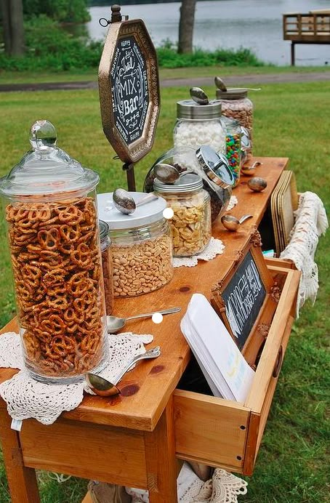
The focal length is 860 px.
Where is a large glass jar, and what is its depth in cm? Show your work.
Position in the image: (138, 246)
Edges: (129, 192), (146, 293)
Size in the image = sqrt((146 - 129)**2 + (293 - 192)**2) = 102 px
Real size ~ 19.4 cm
Depth = focal length * real size / size in the image = 860 * 19.4 / 102 = 163.6 cm
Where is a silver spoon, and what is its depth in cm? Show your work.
Position in the image: (110, 387)
Edges: (91, 390), (160, 349)
Size in the image = sqrt((160 - 91)**2 + (390 - 349)**2) = 80 px
Real size ~ 12.6 cm
Depth = focal length * real size / size in the image = 860 * 12.6 / 80 = 135.4 cm
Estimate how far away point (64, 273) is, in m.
1.310
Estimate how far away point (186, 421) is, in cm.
147.7
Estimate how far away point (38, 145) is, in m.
1.360
